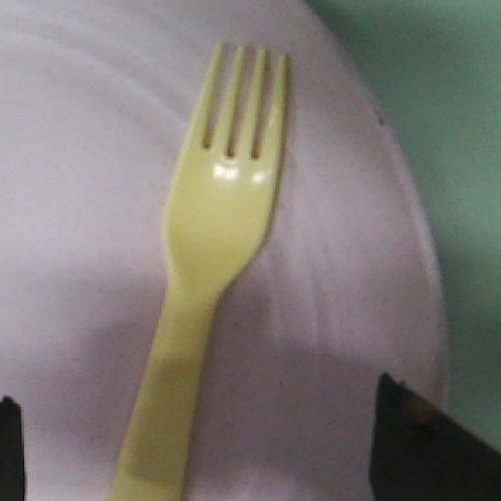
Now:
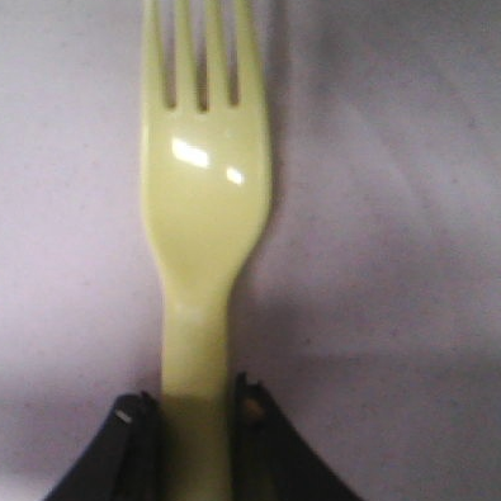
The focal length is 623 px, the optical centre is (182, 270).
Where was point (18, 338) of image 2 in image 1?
[5, 324]
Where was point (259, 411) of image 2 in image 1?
on the gripper
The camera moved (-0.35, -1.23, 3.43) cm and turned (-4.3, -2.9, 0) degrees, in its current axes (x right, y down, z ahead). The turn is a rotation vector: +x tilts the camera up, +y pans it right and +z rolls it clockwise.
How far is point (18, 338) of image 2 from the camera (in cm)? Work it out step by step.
Same point in image 1: (5, 324)
Lens distortion: small
With the camera's turn undone = (5, 324) rotated by (4.3, 2.9, 0) degrees = (39, 277)
Disparity in y = 277 - 338 = -61 px
Pixels from centre = 277 - 270 = 7 px
Depth = (focal length × move down - pixels from centre × move ahead) / disparity = (623 × (-1.23) - 7 × 3.43) / (-61) = (-766.29 - 24.01) / (-61) = -790.3 / (-61) = 13.0 cm
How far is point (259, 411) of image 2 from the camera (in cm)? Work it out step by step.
Same point in image 1: it moves with the camera, so can't triangulate
Estimated depth ≈ 10.2 cm
